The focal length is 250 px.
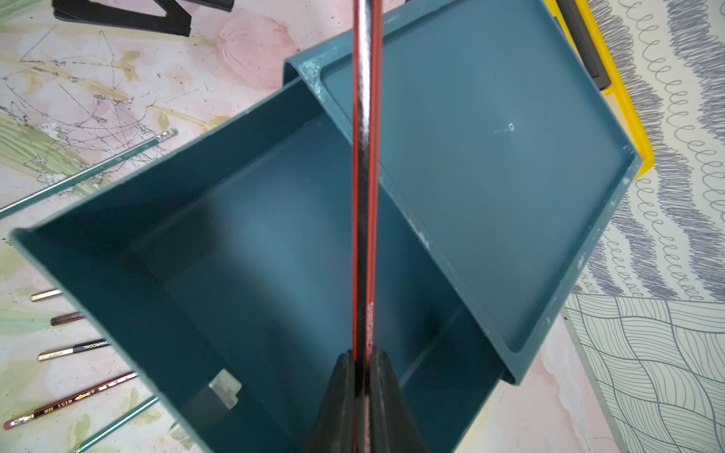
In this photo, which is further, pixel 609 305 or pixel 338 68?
pixel 609 305

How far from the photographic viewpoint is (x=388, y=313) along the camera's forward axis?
18.3cm

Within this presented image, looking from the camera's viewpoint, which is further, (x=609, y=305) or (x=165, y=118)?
(x=609, y=305)

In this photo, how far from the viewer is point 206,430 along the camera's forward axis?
9.5cm

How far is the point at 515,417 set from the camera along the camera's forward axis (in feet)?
1.280

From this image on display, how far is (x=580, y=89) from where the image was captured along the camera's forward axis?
19.1 centimetres

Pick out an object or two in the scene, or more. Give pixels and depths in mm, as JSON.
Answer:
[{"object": "open top drawer", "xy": [273, 254], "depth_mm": 166}]

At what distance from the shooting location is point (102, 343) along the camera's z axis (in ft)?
0.799

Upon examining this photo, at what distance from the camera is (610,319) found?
431mm

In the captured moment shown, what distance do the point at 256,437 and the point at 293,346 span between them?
0.045 meters

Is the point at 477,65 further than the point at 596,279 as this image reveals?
No

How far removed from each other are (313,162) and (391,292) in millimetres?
104

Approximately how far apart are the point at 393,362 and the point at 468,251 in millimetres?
97

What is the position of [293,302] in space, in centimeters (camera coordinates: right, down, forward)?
(-4.2, 4.9, 16.5)

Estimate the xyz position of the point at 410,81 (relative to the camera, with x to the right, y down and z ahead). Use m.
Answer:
(0.028, -0.071, 0.139)

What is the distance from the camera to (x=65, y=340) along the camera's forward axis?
0.238m

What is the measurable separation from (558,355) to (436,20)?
52.9cm

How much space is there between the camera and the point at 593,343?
0.468 meters
